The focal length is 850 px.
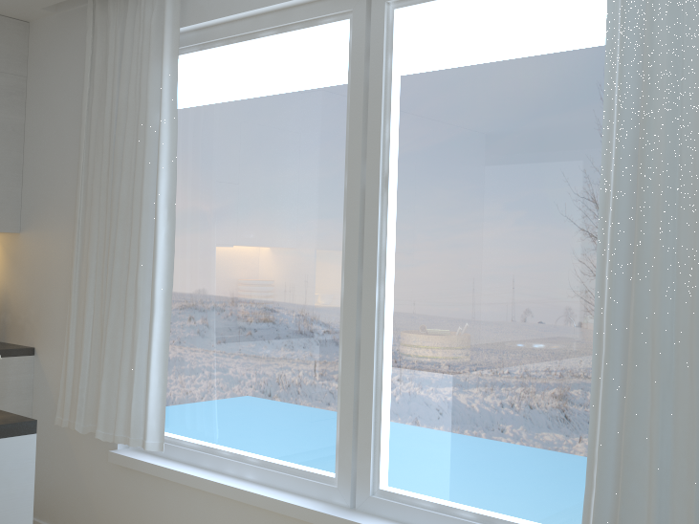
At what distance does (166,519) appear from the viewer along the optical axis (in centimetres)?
369

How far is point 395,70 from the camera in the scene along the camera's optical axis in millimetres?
3073

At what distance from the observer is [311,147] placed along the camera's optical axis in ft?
10.9

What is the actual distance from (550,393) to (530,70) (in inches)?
40.6

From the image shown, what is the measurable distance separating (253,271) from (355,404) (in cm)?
75

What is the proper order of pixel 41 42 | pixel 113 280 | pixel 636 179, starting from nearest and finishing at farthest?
pixel 636 179 < pixel 113 280 < pixel 41 42

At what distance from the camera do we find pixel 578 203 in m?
2.61

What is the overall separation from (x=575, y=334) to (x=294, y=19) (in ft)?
5.50

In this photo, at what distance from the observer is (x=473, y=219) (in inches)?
112

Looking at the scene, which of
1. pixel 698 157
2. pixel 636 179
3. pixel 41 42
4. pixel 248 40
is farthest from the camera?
pixel 41 42

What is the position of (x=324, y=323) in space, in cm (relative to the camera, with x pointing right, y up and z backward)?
(-10, -24, -326)

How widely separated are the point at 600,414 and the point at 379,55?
1.50m

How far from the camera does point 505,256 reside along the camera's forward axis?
2.77 metres

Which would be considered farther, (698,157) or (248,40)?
(248,40)

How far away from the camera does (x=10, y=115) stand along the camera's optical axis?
14.7 ft

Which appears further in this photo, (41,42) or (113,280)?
(41,42)

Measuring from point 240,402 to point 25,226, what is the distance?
5.87ft

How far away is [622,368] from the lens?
93.1 inches

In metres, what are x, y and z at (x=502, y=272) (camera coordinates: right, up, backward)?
(0.50, -0.03, -2.78)

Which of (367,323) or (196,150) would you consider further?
(196,150)

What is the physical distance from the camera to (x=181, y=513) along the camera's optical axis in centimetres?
363

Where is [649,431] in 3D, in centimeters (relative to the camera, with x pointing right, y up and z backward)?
(79, -45, -226)

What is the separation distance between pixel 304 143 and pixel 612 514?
1.78 metres
